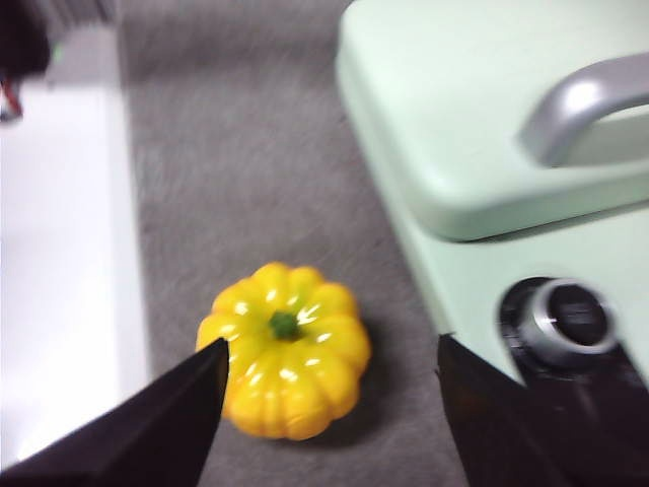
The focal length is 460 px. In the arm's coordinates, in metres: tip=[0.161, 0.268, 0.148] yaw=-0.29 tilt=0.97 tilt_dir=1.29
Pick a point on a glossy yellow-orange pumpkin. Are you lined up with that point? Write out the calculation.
Glossy yellow-orange pumpkin: pixel (291, 327)
Where the gripper would land, going straight down: (334, 445)
Gap right in the picture ≈ -0.019 m
Gap up in the picture ≈ 0.036 m
Picture right, in the arm's axes = (cos(yaw), sin(yaw)) = (cos(-0.29), sin(-0.29)) = (0.958, -0.286)
Picture up, in the arm's axes = (-sin(yaw), cos(yaw)) = (0.286, 0.958)
Move = gap right · picture right + gap up · picture up = -0.019 · (0.958, -0.286) + 0.036 · (0.286, 0.958) = (-0.008, 0.040) m
New position = tip + move = (0.161, 0.268) + (-0.008, 0.040) = (0.153, 0.308) m
Length of the move = √((-0.008)² + 0.040²) = 0.041 m
Lined up (within 0.02 m)? 0.041 ≥ 0.02, so no
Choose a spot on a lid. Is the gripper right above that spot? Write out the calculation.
Lid: pixel (499, 146)
Where the gripper would land, going straight down: (334, 445)
Gap right in the picture ≈ 0.075 m
Gap up in the picture ≈ 0.109 m
Picture right, in the arm's axes = (cos(yaw), sin(yaw)) = (cos(-0.29), sin(-0.29)) = (0.958, -0.286)
Picture up, in the arm's axes = (-sin(yaw), cos(yaw)) = (0.286, 0.958)
Move = gap right · picture right + gap up · picture up = 0.075 · (0.958, -0.286) + 0.109 · (0.286, 0.958) = (0.103, 0.083) m
New position = tip + move = (0.161, 0.268) + (0.103, 0.083) = (0.264, 0.351) m
Length of the move = √(0.103² + 0.083²) = 0.132 m
Lined up (within 0.02 m)? 0.132 ≥ 0.02, so no
